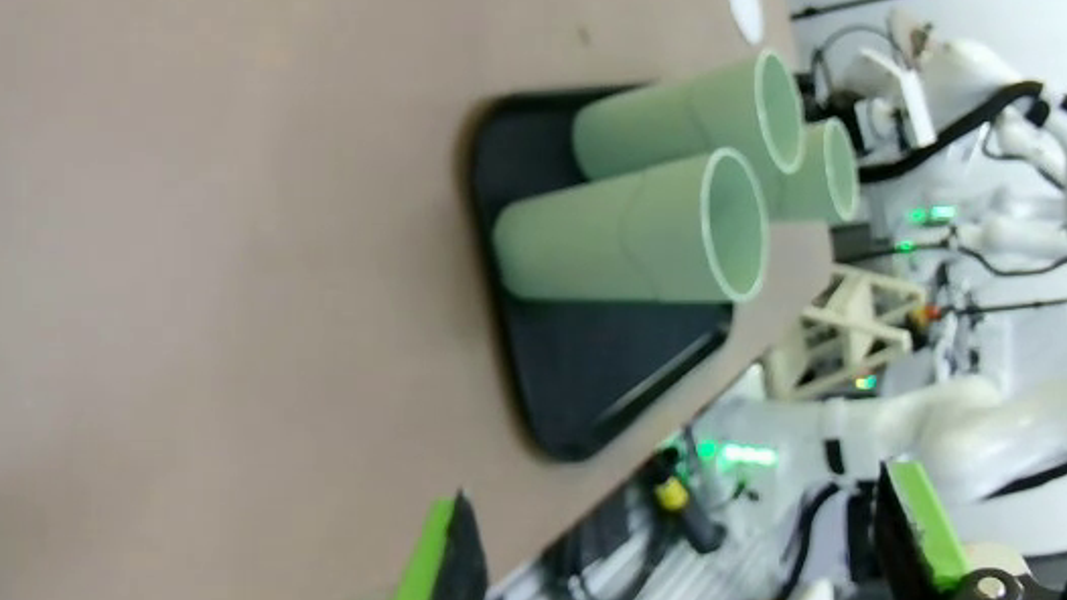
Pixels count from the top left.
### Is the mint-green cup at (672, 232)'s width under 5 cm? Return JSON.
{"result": false}

